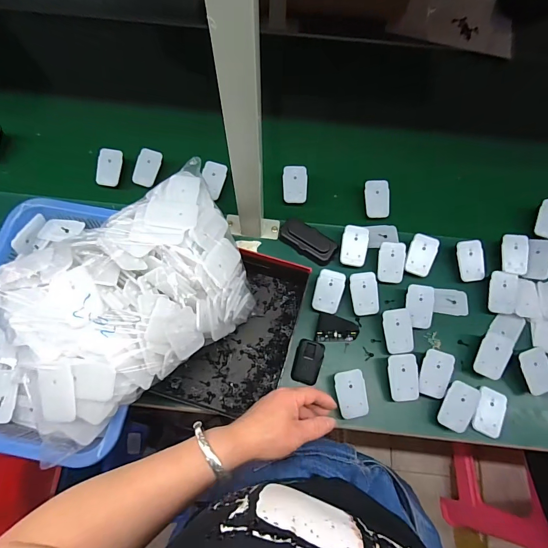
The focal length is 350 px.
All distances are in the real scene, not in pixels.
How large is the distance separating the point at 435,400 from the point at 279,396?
306 millimetres

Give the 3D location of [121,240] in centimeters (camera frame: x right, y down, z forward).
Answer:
(-20.0, -4.4, 45.6)

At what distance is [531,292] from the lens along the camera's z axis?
601 mm

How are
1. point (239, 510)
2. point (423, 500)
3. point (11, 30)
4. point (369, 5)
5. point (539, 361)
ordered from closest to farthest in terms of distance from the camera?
point (239, 510)
point (539, 361)
point (369, 5)
point (11, 30)
point (423, 500)

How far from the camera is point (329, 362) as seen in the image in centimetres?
57.4

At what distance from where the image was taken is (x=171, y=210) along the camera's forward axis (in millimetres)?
477

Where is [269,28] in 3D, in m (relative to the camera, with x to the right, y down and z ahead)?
(-0.009, -0.579, 0.820)

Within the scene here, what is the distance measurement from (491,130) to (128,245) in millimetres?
1079

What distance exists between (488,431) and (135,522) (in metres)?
0.504

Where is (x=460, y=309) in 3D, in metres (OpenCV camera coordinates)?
(0.324, 0.062, 0.605)

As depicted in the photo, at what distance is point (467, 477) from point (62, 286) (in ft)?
3.827

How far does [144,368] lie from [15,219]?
0.322 metres

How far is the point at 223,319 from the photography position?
0.502 m

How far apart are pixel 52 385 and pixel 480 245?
66.6 centimetres

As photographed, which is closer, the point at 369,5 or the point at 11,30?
the point at 369,5

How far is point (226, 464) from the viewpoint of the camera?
32.6 centimetres

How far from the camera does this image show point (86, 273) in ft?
1.376

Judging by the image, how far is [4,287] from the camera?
0.421m

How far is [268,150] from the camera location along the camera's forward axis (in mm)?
1130

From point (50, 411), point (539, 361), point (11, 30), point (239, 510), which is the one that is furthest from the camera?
point (11, 30)

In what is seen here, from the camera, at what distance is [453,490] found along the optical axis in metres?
1.103

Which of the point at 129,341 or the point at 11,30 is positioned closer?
the point at 129,341
